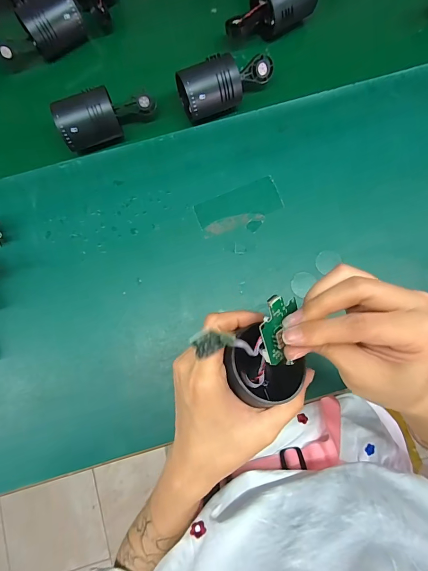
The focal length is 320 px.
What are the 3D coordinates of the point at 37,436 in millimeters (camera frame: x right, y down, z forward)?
(-184, 158, 336)

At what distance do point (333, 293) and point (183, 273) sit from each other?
0.679 feet

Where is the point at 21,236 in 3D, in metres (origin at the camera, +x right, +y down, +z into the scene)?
(-0.227, -0.058, 0.379)

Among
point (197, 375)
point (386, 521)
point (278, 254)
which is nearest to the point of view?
point (197, 375)

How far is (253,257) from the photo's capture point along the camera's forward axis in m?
0.369

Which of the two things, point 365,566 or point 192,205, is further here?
point 192,205

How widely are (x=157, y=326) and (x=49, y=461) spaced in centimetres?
17.5

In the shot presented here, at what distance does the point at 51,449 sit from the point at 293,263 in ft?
1.067

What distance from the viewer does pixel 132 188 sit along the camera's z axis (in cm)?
38.6

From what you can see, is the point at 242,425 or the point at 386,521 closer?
the point at 242,425

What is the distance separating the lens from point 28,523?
1.004m

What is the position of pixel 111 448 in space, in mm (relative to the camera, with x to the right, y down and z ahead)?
(-106, 167, 331)

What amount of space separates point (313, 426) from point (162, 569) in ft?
0.735

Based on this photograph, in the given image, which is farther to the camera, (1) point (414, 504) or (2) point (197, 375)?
(1) point (414, 504)

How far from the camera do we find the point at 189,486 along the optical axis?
23.1cm

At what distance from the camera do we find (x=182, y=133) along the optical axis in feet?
1.307

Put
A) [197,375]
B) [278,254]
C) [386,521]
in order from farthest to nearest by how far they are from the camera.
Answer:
[278,254] > [386,521] > [197,375]

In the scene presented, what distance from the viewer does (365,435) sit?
40.2 centimetres

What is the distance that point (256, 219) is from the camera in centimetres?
37.7

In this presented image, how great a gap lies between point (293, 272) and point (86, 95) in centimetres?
31.0

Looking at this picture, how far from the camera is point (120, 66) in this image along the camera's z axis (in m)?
0.489

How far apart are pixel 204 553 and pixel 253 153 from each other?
0.394 meters

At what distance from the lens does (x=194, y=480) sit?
0.229 metres
